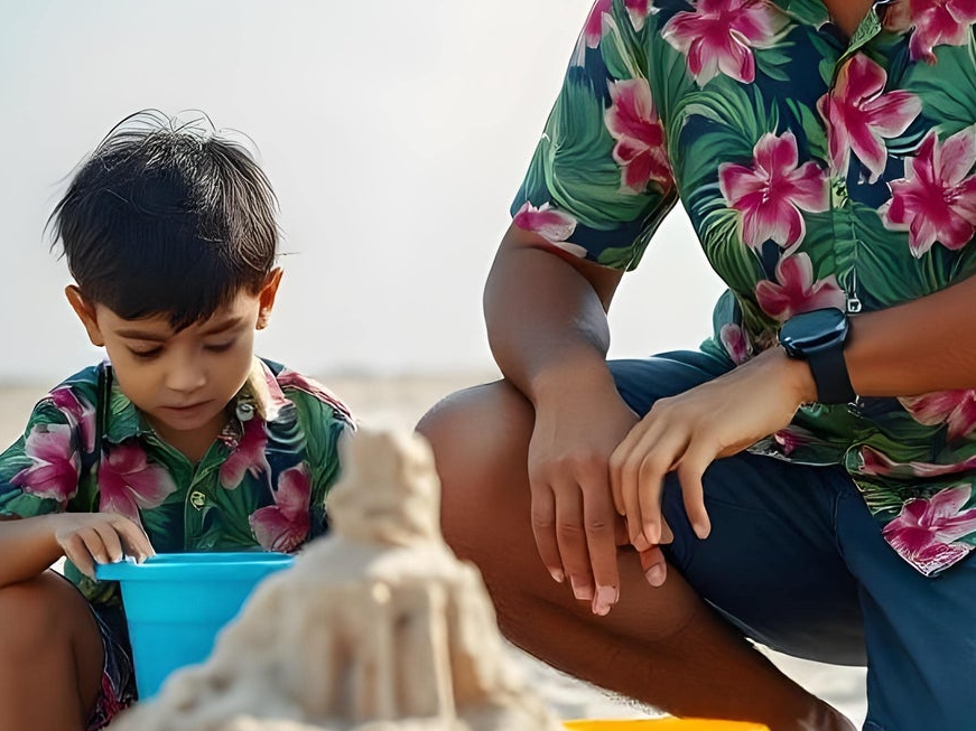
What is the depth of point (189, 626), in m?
2.660
